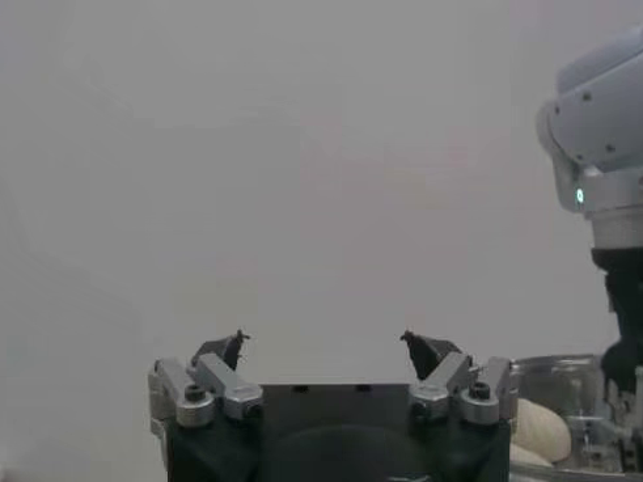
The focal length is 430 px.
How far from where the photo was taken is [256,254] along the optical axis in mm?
659

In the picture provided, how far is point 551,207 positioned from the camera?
0.706 m

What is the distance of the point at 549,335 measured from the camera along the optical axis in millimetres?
711

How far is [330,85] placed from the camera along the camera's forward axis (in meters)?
0.650

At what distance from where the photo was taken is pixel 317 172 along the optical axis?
65.9 centimetres

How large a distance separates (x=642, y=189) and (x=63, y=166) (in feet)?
2.265

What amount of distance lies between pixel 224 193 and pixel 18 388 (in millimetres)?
436

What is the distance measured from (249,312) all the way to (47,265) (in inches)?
12.41

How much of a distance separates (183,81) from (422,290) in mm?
482

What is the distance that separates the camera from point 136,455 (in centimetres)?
65.4

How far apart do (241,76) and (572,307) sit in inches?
25.22

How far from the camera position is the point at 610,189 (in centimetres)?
29.0

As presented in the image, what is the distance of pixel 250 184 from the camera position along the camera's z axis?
65.2 centimetres

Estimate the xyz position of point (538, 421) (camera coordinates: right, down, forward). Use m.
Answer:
(0.225, 0.186, 0.453)

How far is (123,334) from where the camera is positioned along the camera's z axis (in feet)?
2.124

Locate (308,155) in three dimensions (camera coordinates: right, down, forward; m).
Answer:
(-0.021, -0.130, 0.656)

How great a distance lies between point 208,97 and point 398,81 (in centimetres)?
28.7

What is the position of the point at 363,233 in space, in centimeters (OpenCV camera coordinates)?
(6.4, -1.1, 67.2)
